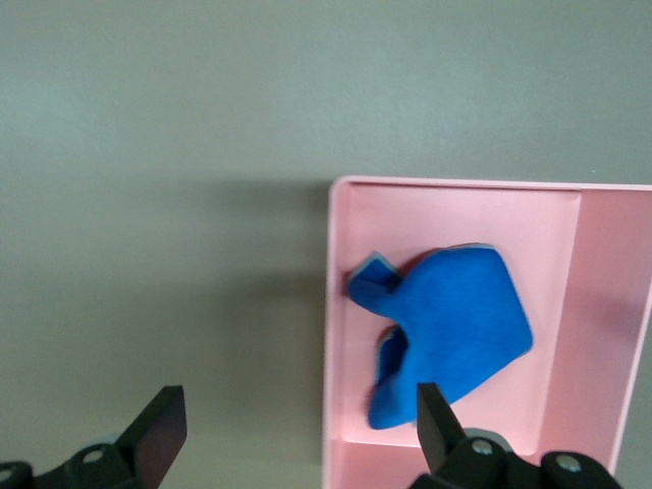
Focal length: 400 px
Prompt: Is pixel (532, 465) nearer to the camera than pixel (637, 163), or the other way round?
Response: pixel (532, 465)

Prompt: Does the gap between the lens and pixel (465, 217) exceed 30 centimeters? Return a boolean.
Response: true

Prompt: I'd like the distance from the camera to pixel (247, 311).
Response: 43.3 centimeters

